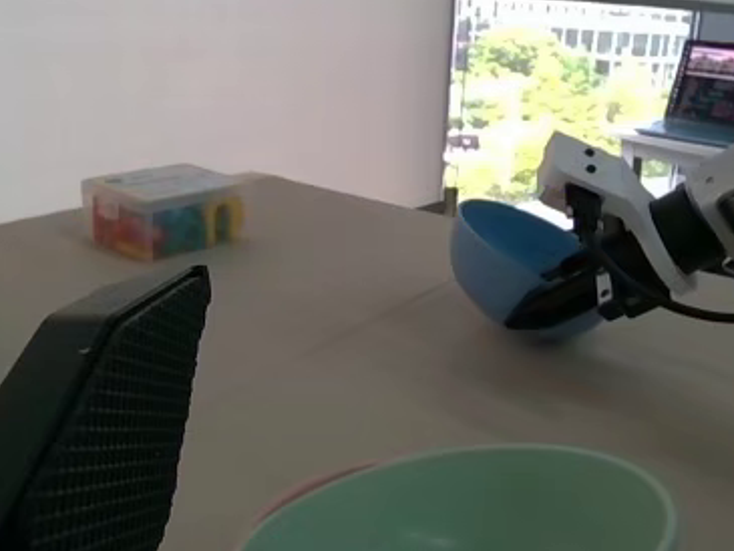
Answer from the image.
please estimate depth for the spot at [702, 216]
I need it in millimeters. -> Somewhere near 426 mm.
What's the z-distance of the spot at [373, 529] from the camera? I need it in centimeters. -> 29.5 cm from the camera.
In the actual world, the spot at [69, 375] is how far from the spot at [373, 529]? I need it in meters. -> Roughly 0.242 m.
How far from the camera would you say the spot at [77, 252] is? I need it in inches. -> About 27.7 in from the camera.
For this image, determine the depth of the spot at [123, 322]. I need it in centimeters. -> Depth: 7.9 cm.
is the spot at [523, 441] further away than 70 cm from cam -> No
